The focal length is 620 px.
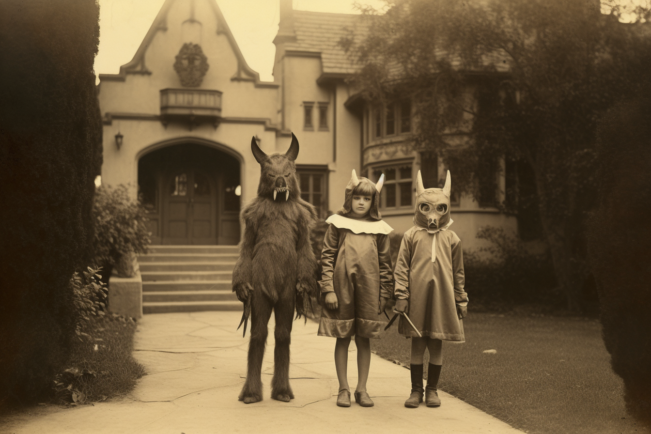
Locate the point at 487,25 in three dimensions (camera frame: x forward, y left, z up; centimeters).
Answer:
(1334, -348, 410)

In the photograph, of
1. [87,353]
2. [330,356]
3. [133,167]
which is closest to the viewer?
[87,353]

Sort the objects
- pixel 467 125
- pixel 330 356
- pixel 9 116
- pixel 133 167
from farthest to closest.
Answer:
1. pixel 133 167
2. pixel 467 125
3. pixel 330 356
4. pixel 9 116

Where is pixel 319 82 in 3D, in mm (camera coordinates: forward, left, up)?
(20562, 184, 4449)

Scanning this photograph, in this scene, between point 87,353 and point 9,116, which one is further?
point 87,353

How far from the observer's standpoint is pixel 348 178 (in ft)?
65.3

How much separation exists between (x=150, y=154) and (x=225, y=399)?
14848 millimetres

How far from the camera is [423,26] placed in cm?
1346

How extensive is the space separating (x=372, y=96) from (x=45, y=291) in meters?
12.0

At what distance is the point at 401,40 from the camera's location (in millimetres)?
13828

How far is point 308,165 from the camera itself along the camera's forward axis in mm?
20312

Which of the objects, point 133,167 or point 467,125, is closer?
point 467,125

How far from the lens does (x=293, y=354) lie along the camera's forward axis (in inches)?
301

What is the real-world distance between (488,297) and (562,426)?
37.1 ft

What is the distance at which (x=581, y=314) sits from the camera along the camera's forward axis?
46.0ft

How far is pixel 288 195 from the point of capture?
536cm

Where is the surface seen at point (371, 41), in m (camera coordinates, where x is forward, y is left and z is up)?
(14.21, -1.05, 4.02)

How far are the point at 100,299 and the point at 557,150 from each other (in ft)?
32.1

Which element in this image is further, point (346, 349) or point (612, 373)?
point (612, 373)

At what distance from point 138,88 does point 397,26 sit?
8030 mm

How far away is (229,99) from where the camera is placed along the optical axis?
18422 millimetres

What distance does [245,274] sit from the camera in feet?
16.7

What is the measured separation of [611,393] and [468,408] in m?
1.53
